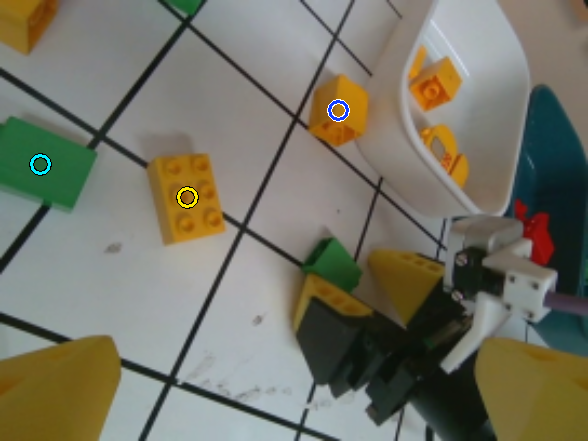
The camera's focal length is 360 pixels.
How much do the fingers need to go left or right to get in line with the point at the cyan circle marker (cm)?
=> Left 11.9 centimetres
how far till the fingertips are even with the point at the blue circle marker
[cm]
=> 20.5 centimetres
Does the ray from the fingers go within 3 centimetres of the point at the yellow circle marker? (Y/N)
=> N
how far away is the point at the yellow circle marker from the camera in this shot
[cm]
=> 19.9 centimetres
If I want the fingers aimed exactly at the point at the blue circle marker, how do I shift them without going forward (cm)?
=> Right 3.1 centimetres / up 2.8 centimetres
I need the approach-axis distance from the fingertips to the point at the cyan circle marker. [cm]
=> 9.3 centimetres
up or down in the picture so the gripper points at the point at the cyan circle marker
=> Up
